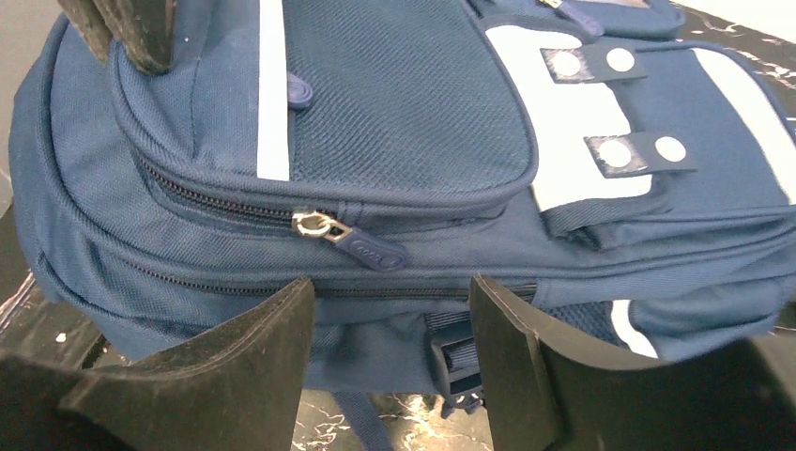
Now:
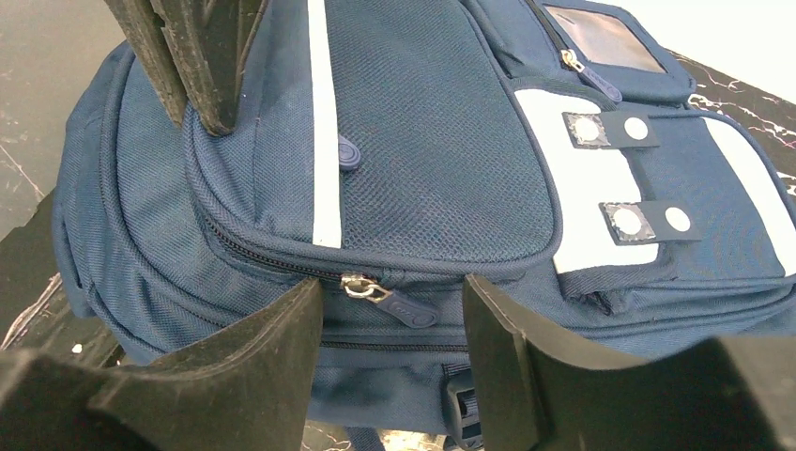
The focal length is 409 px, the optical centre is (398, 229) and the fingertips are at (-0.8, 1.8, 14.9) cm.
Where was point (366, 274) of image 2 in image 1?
[320, 208]
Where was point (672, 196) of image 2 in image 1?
[663, 127]
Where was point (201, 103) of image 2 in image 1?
[123, 33]
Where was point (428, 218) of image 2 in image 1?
[387, 150]
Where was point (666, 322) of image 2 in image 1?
[663, 260]
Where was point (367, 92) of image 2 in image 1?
[322, 33]
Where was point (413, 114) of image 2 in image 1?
[373, 53]
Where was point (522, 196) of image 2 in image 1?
[494, 127]
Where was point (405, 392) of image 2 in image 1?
[383, 348]
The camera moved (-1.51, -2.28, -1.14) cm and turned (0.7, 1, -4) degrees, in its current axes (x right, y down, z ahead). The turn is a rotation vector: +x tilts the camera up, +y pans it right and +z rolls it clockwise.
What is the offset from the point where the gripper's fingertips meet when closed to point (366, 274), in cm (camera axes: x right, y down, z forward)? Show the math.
Same point in image 1: (320, 208)
Lens distortion: small
Without the rotation = (320, 208) rotated by (-0.7, -1, 4) degrees = (314, 207)
Disparity in y = 207 - 274 = -67 px
Pixels from centre = 207 - 229 = -22 px
Depth = (focal length * move down - pixels from centre * move ahead) / disparity = (409 * (-2.28) - (-22) * (-1.14)) / (-67) = (-932.52 - 25.08) / (-67) = -957.6 / (-67) = 14.3 cm
Right of the camera = (x - centre x) * depth / focal length = (366 - 398) * 14.3 / 409 = -1.1 cm
Down from the camera = (y - centre y) * depth / focal length = (274 - 229) * 14.3 / 409 = 1.6 cm
Offset = (right, down, depth) - fingertips = (-1.1, 1.6, 14.3) - (-0.8, 1.8, 14.9) = (-0.3, -0.2, -0.6) cm
Would closing now pinch that exact spot? yes
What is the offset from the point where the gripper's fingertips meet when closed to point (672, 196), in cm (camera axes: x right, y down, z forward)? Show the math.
Same point in image 1: (663, 127)
Lens distortion: small
Without the rotation = (663, 127) rotated by (-0.7, -1, 4) degrees = (658, 152)
Disparity in y = 152 - 196 = -44 px
Pixels from centre = 152 - 229 = -77 px
Depth = (focal length * move down - pixels from centre * move ahead) / disparity = (409 * (-2.28) - (-77) * (-1.14)) / (-44) = (-932.52 - 87.78) / (-44) = -1020.3 / (-44) = 23.2 cm
Right of the camera: about 15.8 cm
Down from the camera: about -1.9 cm
Offset = (right, down, depth) - fingertips = (15.8, -1.9, 23.2) - (-0.8, 1.8, 14.9) = (16.6, -3.7, 8.3) cm
Would closing now pinch that exact spot? no
